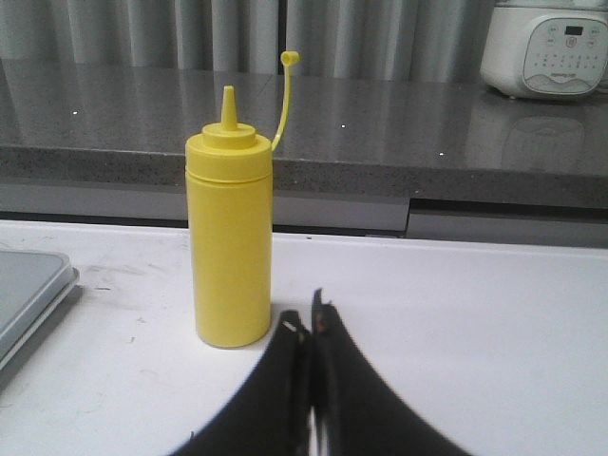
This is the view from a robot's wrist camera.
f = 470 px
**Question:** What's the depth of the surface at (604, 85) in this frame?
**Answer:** about 96.9 cm

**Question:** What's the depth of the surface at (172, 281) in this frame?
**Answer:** about 46.1 cm

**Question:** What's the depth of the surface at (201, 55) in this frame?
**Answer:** about 109.5 cm

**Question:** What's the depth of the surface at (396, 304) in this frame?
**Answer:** about 44.1 cm

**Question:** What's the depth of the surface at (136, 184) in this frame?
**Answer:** about 54.1 cm

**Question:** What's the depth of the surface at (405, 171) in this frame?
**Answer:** about 51.7 cm

